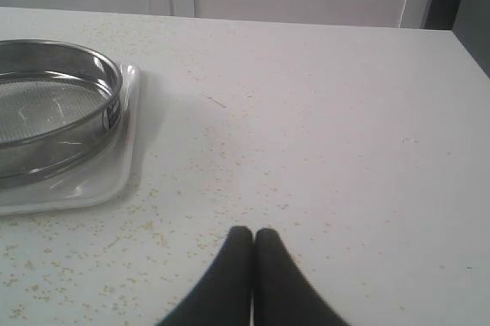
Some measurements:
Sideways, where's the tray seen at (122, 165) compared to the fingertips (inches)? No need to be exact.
For the tray seen at (122, 165): 5 inches to the left.
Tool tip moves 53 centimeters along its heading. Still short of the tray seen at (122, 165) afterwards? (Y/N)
N
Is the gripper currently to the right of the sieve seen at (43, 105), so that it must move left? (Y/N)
Y
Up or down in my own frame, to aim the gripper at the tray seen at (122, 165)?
In the tool frame, pointing straight at the tray seen at (122, 165) requires the gripper to move down.
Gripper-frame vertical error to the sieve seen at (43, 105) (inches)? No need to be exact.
The gripper's vertical error to the sieve seen at (43, 105), expressed in its own frame, is 2 inches down.
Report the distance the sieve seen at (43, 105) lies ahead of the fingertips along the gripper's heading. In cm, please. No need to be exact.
About 34 centimeters along the axis.
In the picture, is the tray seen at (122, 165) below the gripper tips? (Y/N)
N.
